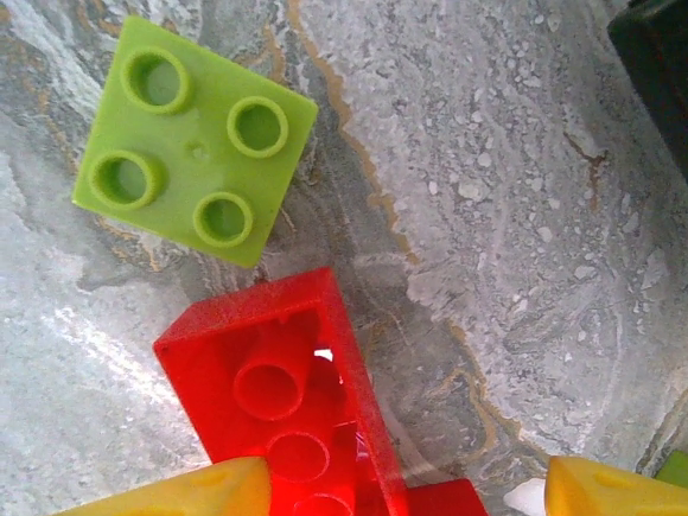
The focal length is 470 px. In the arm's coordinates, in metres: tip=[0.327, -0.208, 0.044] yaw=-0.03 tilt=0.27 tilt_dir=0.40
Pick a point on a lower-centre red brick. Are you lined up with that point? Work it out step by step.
Lower-centre red brick: pixel (285, 415)
Where the gripper would land: (384, 440)
Error right in the image ≈ -0.020 m
Error up in the image ≈ 0.012 m
Image right, in the arm's axes = (cos(yaw), sin(yaw)) = (cos(-0.03), sin(-0.03)) = (1.000, -0.030)
Image up, in the arm's axes = (-sin(yaw), cos(yaw)) = (0.030, 1.000)
Move = error right × image right + error up × image up = -0.020 × (1.000, -0.030) + 0.012 × (0.030, 1.000) = (-0.020, 0.013) m
Target = tip + move = (0.327, -0.208) + (-0.020, 0.013) = (0.307, -0.195) m
Length of the move = √((-0.020)² + 0.013²) = 0.024 m
Lined up (within 0.02 m)? 0.024 ≥ 0.02, so no
